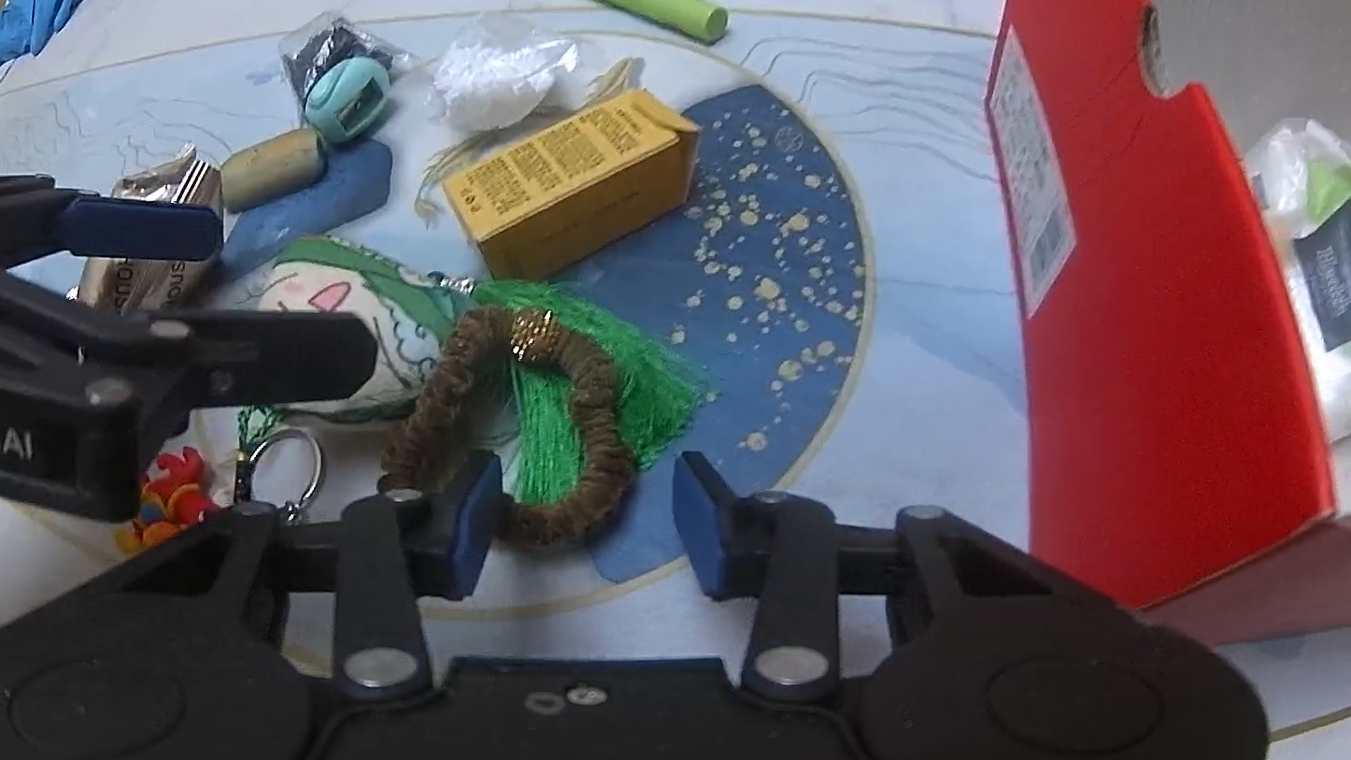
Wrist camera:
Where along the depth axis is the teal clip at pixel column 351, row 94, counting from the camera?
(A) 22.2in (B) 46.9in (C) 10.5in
C
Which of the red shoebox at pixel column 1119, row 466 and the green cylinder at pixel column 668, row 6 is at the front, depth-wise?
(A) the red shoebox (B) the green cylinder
A
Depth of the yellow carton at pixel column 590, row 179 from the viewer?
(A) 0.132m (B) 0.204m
B
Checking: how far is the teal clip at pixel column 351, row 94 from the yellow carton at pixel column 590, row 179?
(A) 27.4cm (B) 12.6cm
B
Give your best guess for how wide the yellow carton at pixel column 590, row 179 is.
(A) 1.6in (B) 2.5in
A
